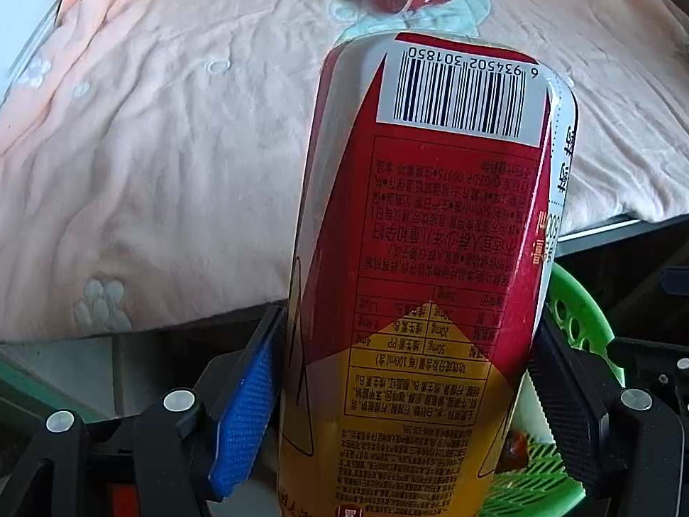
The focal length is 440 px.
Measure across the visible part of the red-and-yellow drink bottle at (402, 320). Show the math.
Actual size ~ 5.9 cm
Edge pixels: (288, 299), (530, 344)
Apparent size = sqrt((530 - 288)**2 + (344 - 299)**2) = 246 px
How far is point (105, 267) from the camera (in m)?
0.235
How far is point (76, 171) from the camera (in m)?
0.281
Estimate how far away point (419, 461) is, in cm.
9.1
